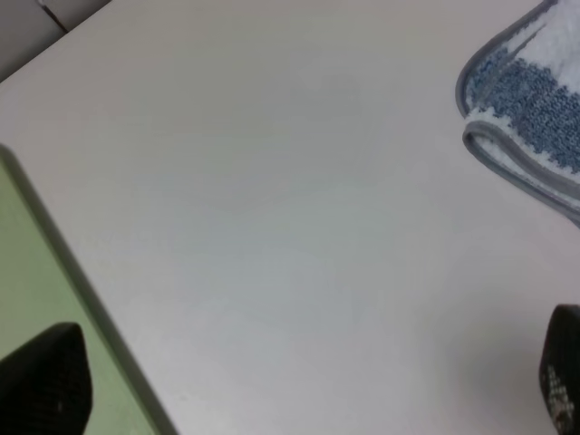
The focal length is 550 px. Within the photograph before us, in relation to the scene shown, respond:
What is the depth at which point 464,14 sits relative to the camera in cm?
38.8

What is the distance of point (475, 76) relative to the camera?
347mm

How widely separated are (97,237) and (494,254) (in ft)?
0.870

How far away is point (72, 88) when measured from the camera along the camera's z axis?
1.451 feet

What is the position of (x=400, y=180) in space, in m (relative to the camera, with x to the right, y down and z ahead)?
(0.072, -0.023, 0.359)

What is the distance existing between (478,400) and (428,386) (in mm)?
28

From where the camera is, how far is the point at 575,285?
1.043ft

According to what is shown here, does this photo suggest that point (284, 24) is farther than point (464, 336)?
Yes

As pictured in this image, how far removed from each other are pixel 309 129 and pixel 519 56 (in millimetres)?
138

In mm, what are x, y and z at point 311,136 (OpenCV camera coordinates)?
(16, -55, 383)

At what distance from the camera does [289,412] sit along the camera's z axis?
32.8cm

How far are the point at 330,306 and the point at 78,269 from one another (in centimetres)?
17.9

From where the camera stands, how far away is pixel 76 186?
41.0cm

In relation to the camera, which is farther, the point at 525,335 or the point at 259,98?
the point at 259,98

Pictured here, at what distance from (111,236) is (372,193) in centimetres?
18.4

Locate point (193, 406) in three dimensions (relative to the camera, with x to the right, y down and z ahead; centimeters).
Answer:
(-5.8, 11.7, 34.1)

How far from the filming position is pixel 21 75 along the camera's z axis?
1.513 ft

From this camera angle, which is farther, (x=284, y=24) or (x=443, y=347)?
(x=284, y=24)

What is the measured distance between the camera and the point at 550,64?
325 mm

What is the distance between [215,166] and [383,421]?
7.89 inches

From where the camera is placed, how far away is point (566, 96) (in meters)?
0.320
